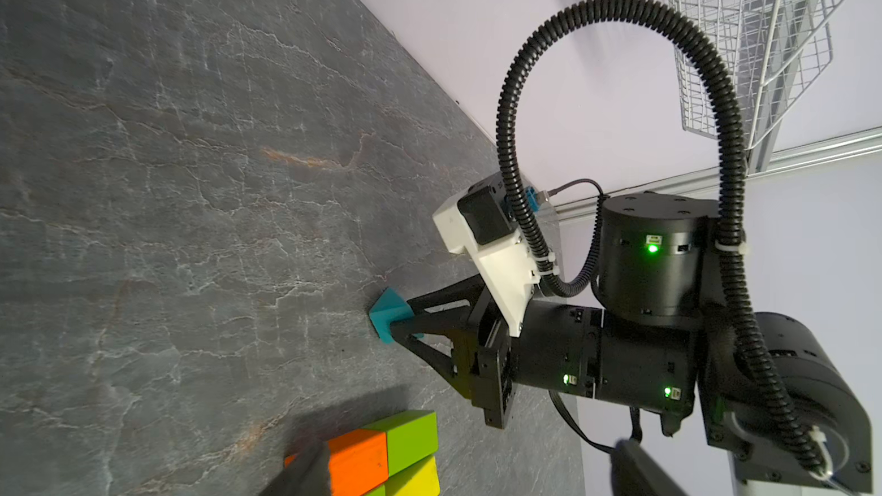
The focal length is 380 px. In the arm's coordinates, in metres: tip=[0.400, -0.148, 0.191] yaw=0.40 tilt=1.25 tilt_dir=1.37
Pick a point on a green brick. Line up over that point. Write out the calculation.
Green brick: pixel (410, 427)
Spot straight below the gripper: (138, 449)
Gap right in the image ≈ 0.162 m
Gap up in the image ≈ 0.010 m
Image right, in the arm's axes = (cos(yaw), sin(yaw)) = (cos(0.40), sin(0.40)) = (0.921, 0.389)
Image up, in the arm's axes = (-sin(yaw), cos(yaw)) = (-0.389, 0.921)
Move = gap right · image right + gap up · image up = 0.162 · (0.921, 0.389) + 0.010 · (-0.389, 0.921) = (0.145, 0.072) m
Target = tip + move = (0.400, -0.148) + (0.145, 0.072) = (0.545, -0.076) m
Distance to move = √(0.145² + 0.072²) = 0.162 m
Lined up to begin with (within 0.02 m)? 0.162 ≥ 0.02, so no
